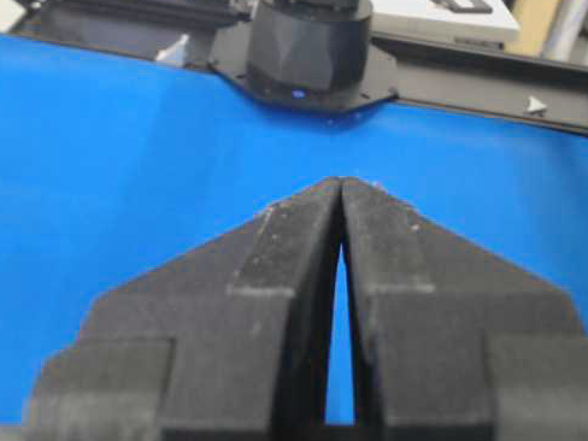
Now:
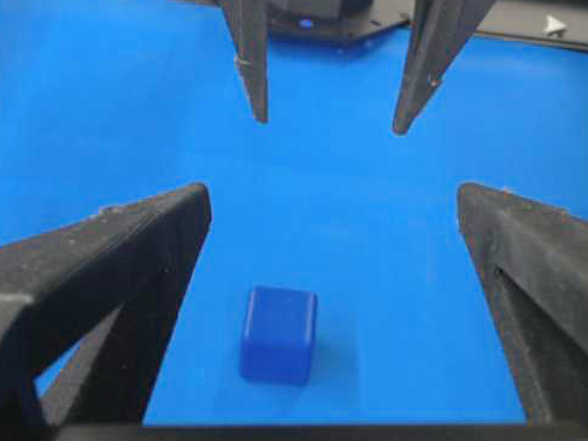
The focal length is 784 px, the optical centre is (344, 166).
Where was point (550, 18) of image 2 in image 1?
[531, 99]
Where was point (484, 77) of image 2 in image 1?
[468, 152]
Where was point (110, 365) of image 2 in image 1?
on the gripper
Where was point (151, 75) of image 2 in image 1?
[146, 137]
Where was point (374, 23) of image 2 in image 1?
[364, 96]
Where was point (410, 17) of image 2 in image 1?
[397, 92]
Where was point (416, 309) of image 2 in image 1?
hidden
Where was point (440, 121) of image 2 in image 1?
[425, 192]
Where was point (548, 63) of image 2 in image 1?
[530, 141]
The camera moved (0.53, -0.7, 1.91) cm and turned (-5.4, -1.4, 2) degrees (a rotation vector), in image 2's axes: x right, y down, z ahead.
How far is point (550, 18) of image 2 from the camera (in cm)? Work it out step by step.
In image 1: (531, 99)
Lens distortion: small
With the camera's turn undone = (531, 99) rotated by (5.4, 1.4, -2) degrees = (550, 16)
Disparity in y = 16 − 18 = -2 px, too small to triangulate
Estimated depth ≈ 84.2 cm
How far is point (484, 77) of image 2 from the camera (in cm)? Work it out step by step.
In image 1: (468, 152)
Lens distortion: small
With the camera's turn undone = (468, 152) rotated by (5.4, 1.4, -2) degrees = (487, 73)
Disparity in y = 73 − 77 = -4 px, too small to triangulate
Estimated depth ≈ 74.1 cm
